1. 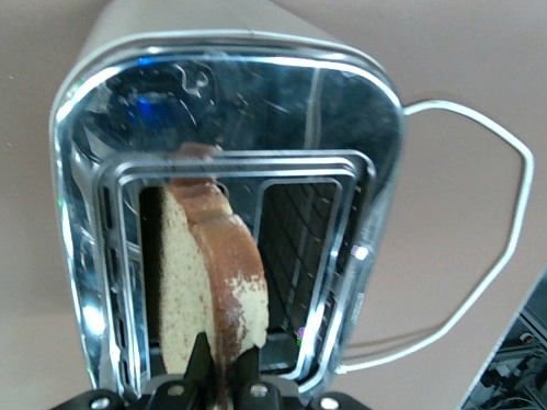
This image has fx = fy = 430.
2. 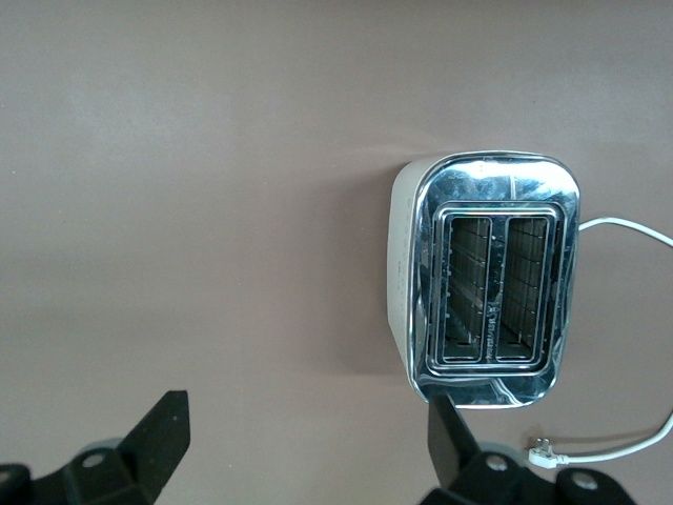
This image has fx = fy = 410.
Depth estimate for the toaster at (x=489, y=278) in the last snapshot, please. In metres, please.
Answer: 0.380
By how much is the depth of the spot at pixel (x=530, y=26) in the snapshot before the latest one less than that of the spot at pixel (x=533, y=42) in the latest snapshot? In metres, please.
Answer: 0.120
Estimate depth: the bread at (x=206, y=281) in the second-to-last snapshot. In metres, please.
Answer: 0.142
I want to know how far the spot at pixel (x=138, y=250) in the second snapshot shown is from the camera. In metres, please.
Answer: 0.548
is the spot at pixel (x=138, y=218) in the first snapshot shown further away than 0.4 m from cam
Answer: no
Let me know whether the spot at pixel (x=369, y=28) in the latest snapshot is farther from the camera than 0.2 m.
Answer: yes
